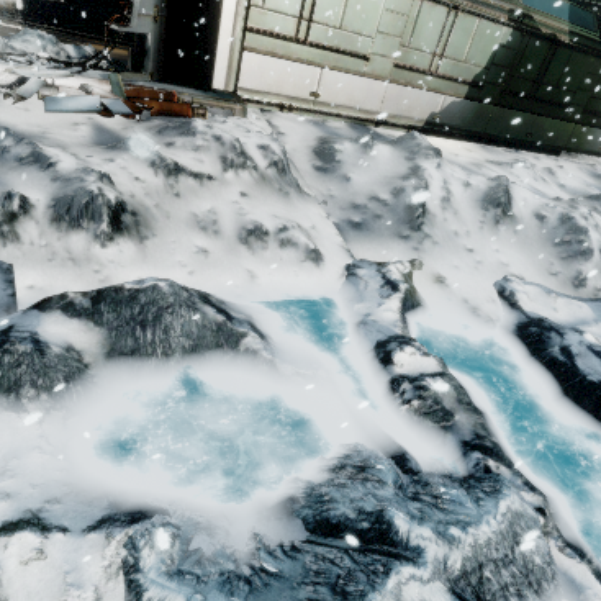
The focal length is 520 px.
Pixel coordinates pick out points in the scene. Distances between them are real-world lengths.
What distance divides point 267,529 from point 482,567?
173 centimetres

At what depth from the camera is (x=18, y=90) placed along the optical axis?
836cm

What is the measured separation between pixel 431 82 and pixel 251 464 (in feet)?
36.9

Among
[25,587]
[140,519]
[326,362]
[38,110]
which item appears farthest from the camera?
[38,110]

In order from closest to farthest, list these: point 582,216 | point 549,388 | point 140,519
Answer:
point 140,519 → point 549,388 → point 582,216

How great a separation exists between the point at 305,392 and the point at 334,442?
0.72 meters

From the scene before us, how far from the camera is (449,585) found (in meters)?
3.69

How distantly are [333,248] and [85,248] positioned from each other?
3.70 meters

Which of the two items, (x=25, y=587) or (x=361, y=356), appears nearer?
(x=25, y=587)

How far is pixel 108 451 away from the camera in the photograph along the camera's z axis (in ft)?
15.6

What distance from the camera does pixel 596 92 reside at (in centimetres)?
1560

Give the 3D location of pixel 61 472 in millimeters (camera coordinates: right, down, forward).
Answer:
(-1932, 1416, 4294)

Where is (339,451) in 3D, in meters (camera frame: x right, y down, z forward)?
(0.41, 1.53, 5.14)

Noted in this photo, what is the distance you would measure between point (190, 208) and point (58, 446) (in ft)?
13.1

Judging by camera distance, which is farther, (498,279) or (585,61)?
(585,61)

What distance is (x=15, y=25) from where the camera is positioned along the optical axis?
1323 cm

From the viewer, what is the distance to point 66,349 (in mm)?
5152

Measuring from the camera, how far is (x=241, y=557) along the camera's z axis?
3.88 m

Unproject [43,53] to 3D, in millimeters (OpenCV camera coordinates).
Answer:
(-4476, -4288, 9898)

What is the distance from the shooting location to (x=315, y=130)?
11.6m

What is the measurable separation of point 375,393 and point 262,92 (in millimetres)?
7899

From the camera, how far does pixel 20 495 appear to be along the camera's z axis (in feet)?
13.0

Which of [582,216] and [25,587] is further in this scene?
[582,216]
